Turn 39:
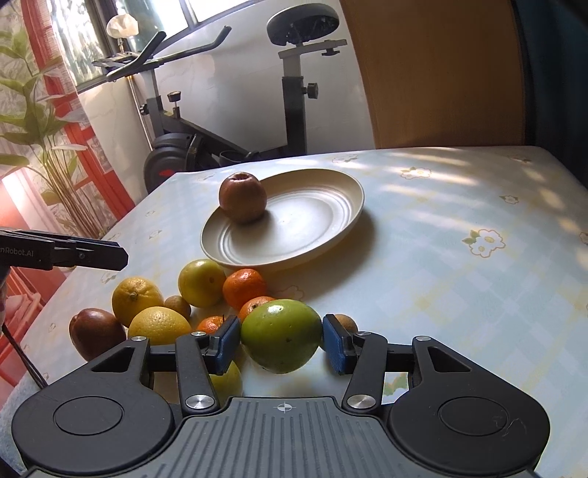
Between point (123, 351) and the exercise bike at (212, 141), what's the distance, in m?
about 0.998 m
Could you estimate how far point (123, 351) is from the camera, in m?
about 0.077 m
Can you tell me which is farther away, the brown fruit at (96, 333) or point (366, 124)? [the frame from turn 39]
point (366, 124)
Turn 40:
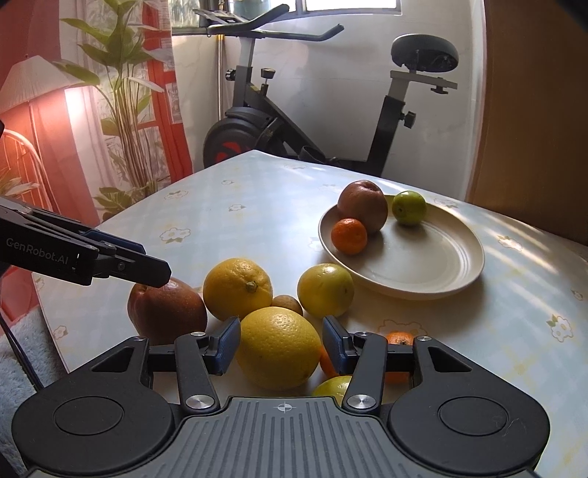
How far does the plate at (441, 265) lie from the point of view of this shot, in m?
about 0.269 m
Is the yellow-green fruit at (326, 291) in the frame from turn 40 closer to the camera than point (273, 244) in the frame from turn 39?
yes
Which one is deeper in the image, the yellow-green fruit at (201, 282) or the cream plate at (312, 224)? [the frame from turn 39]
the cream plate
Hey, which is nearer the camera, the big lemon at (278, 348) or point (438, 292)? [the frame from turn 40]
the big lemon at (278, 348)
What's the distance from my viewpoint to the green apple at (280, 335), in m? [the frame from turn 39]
about 0.127 m
